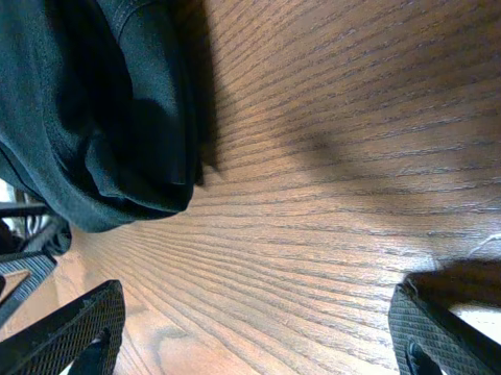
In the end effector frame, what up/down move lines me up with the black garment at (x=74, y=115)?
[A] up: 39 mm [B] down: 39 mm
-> A
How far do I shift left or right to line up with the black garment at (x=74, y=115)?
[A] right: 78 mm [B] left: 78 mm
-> B
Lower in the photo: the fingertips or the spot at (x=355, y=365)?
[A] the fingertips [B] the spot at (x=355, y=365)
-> B
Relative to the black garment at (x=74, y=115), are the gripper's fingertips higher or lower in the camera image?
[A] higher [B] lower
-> B
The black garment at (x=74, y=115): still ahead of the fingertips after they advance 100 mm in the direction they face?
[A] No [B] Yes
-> A
